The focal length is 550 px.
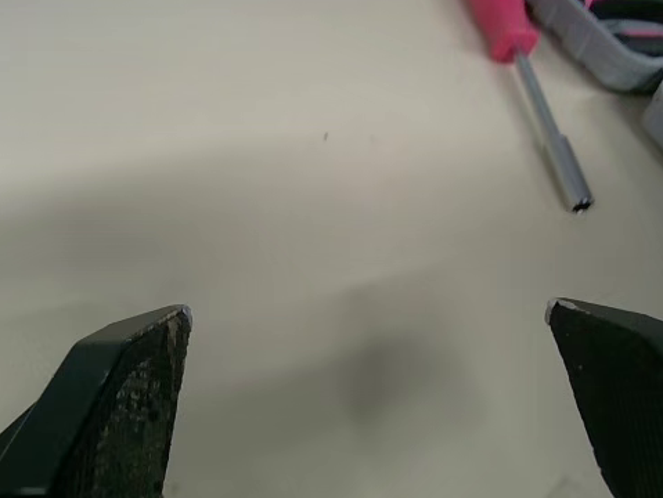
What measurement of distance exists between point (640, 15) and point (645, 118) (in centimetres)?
7.8

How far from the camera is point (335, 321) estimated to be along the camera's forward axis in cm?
15.4

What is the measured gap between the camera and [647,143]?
0.23 meters

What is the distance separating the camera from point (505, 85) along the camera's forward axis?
24.1cm

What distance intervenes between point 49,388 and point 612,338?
0.08 m

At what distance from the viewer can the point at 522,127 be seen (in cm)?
22.3

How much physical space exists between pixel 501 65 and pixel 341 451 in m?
0.19

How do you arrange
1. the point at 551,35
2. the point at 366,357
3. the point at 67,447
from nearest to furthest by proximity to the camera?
the point at 67,447
the point at 366,357
the point at 551,35

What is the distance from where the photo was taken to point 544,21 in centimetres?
25.9

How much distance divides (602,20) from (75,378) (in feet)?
0.94

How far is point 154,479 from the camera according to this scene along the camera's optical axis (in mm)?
80

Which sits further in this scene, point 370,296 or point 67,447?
point 370,296

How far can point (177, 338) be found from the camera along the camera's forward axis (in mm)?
96

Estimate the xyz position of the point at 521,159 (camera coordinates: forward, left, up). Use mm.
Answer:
(211, -73, 34)

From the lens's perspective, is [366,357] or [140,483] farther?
[366,357]

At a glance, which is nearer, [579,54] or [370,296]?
[370,296]

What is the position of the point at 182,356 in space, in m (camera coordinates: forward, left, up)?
(0.100, 0.028, -0.020)

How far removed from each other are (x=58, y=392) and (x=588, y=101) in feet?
0.81

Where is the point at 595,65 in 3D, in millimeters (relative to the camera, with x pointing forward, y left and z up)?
(240, -115, 80)

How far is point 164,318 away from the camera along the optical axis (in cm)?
8.9

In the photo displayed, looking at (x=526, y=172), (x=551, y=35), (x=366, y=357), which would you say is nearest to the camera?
(x=366, y=357)

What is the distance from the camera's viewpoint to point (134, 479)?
0.07m

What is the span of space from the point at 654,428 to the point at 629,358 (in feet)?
0.03
